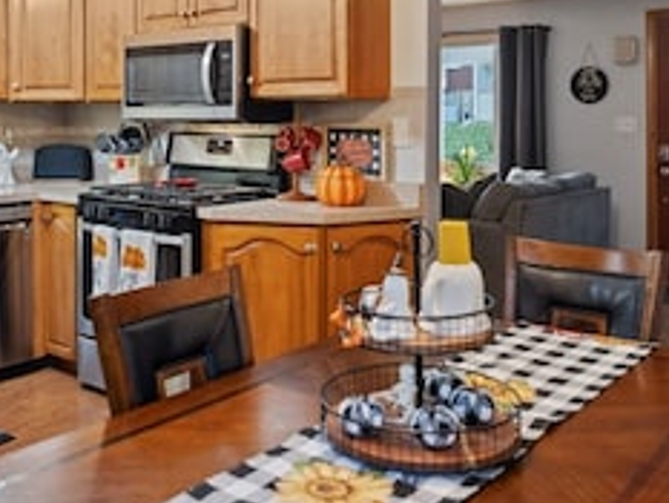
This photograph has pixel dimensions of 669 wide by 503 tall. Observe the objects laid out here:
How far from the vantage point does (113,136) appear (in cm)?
457

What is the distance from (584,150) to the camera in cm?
721

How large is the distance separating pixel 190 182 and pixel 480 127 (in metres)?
4.31

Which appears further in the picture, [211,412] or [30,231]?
[30,231]

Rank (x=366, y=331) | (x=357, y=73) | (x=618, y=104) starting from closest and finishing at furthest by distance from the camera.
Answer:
1. (x=366, y=331)
2. (x=357, y=73)
3. (x=618, y=104)

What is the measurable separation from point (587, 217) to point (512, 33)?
6.03ft

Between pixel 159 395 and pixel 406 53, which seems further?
pixel 406 53

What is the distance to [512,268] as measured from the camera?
244 centimetres

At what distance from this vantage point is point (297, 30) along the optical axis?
11.5 ft

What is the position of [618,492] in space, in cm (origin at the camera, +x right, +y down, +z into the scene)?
(40, 33, 131)

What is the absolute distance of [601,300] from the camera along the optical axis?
230cm

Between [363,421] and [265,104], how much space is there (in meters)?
2.66

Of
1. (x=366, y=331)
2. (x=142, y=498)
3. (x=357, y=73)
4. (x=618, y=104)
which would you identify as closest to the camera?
(x=142, y=498)

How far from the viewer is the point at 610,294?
90.0 inches

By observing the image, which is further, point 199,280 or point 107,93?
point 107,93

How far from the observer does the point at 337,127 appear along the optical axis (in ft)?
12.7

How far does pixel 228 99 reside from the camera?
369 centimetres

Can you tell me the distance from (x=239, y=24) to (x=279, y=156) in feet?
2.16

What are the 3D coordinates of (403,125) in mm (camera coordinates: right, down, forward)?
(295, -568, 3706)

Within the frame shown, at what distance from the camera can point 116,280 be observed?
3.79 meters

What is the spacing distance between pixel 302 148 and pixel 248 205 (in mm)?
456

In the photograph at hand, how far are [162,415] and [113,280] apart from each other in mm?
2368

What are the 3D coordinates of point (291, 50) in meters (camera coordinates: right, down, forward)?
(-0.19, -0.87, 3.54)
